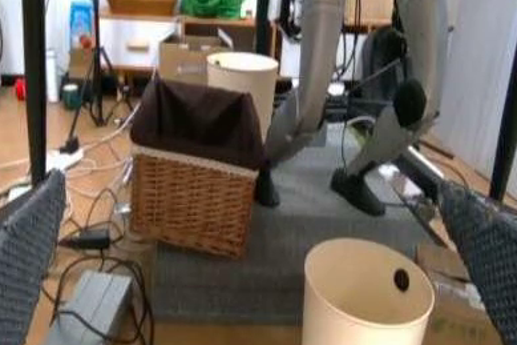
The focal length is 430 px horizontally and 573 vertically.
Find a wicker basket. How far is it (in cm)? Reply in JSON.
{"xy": [192, 201], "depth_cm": 105.4}
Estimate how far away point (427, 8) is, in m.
1.064
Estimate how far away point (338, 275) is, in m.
0.888
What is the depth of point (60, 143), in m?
2.008
